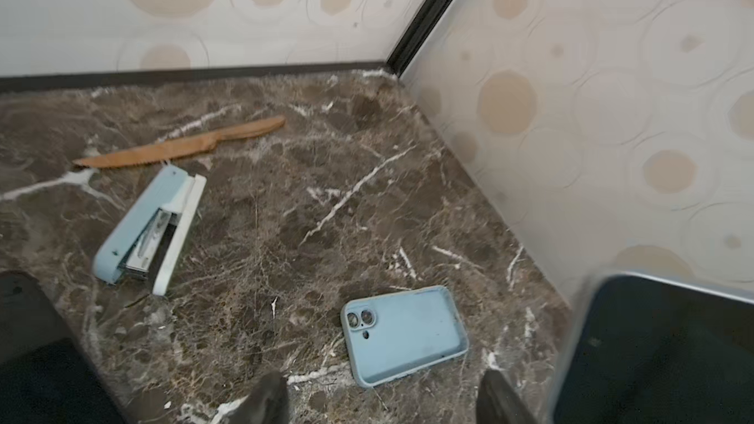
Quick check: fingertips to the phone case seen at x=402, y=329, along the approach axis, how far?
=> 22.5 cm
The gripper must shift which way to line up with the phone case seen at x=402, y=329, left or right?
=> right
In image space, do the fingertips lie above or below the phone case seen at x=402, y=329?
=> below
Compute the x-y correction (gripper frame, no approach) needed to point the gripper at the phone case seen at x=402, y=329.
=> right: 2.6 cm, down: 22.1 cm
